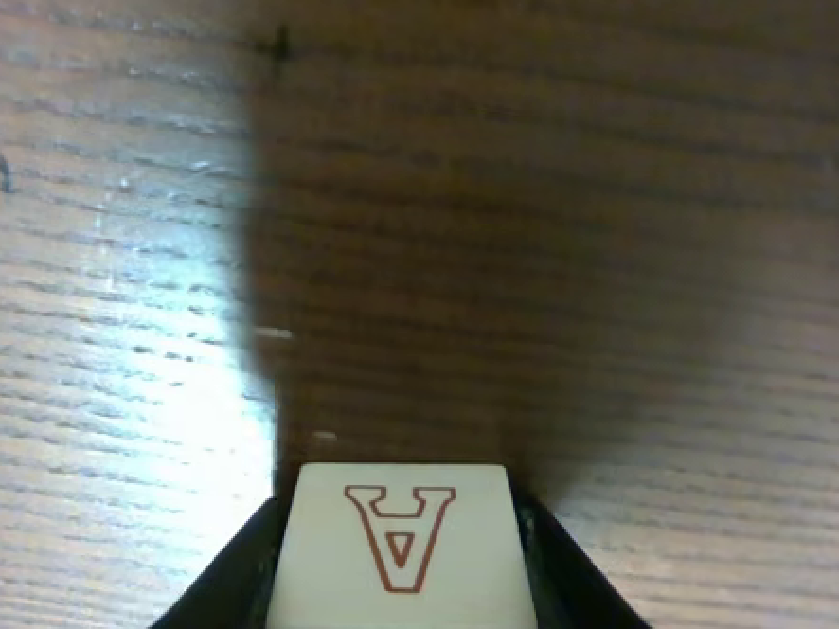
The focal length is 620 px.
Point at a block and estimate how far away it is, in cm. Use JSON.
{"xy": [402, 588], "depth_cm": 7.4}
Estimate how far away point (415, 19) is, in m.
0.066
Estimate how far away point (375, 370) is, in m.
0.086
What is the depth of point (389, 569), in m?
0.076
